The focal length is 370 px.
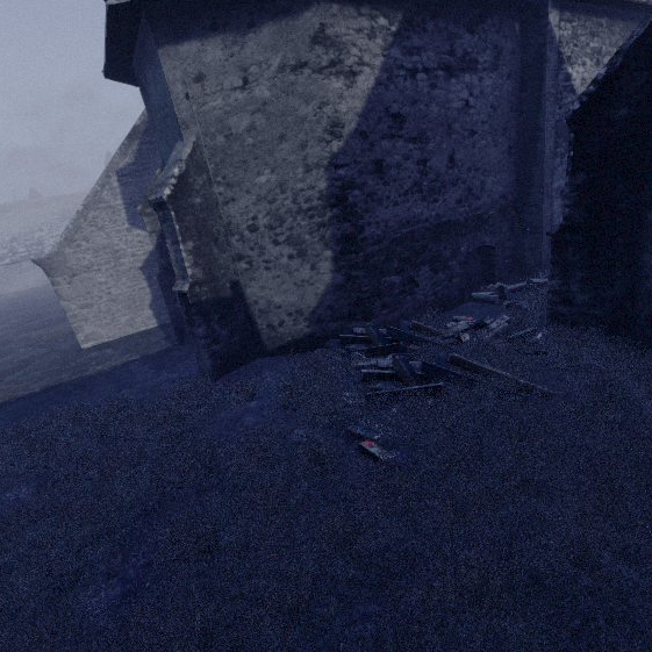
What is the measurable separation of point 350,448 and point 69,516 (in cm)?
372

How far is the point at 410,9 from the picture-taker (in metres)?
7.87

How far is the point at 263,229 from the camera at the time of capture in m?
8.50

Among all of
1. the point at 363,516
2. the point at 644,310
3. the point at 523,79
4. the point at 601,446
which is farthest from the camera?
the point at 523,79

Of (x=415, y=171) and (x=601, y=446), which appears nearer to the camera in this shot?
(x=601, y=446)

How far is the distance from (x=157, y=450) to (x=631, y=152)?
8816 mm

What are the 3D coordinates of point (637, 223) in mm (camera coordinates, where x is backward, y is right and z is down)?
(-5844, 5022, -1633)

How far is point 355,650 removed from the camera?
2705 mm

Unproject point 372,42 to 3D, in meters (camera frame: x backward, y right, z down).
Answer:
(-7.56, 0.94, -5.54)

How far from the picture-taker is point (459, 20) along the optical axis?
28.0 feet

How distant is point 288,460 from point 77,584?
258 cm

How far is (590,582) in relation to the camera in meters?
2.76

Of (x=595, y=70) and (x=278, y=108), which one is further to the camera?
(x=595, y=70)

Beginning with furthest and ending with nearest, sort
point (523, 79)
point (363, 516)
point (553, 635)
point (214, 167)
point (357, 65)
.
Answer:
point (523, 79)
point (214, 167)
point (357, 65)
point (363, 516)
point (553, 635)

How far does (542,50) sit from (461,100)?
260 centimetres

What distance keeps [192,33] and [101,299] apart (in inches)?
379

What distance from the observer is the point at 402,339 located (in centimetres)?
787

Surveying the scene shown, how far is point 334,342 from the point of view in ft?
29.2

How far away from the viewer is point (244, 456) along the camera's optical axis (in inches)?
210

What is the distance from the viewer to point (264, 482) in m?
4.50

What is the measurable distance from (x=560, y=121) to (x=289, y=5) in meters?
7.64

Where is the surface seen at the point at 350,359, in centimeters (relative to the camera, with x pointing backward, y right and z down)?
(-720, 49, 68)

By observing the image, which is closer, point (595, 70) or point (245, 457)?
point (245, 457)
